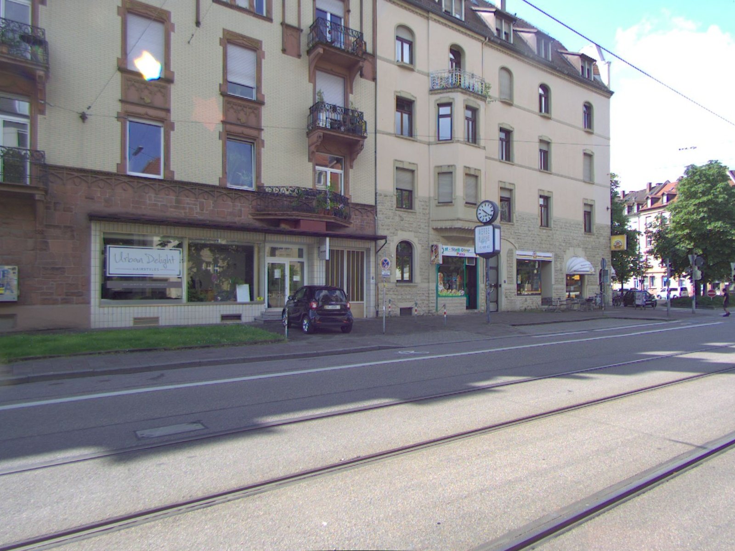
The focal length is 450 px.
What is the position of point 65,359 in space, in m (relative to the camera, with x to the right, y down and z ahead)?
(-6.01, 1.62, 8.94)

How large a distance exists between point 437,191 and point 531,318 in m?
7.65

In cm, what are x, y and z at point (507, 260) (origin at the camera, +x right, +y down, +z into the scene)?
(829, -85, 2685)

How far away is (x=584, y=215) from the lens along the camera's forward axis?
32.6 metres

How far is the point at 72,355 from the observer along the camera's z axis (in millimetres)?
9357

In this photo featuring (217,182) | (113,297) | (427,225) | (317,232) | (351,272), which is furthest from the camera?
(427,225)

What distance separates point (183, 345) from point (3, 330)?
6576 millimetres

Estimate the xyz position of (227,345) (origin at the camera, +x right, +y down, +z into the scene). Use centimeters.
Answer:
(-354, 169, 1136)

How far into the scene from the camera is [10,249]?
13.6 m

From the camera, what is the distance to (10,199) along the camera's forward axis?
13688mm

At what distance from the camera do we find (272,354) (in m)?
10.9

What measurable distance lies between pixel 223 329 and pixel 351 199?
9.83m

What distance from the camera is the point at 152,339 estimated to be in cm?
1089

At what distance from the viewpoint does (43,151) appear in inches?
558

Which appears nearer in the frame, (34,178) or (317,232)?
(34,178)

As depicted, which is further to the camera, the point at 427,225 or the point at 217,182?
the point at 427,225

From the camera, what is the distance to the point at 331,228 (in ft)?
62.3

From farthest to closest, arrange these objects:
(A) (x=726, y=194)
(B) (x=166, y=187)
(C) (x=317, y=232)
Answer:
(A) (x=726, y=194) > (C) (x=317, y=232) > (B) (x=166, y=187)

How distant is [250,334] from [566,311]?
1916 centimetres

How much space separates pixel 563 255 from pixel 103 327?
27044mm

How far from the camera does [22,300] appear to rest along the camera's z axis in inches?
542

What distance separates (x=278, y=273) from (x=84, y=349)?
12.7m

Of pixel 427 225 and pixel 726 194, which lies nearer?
pixel 427 225
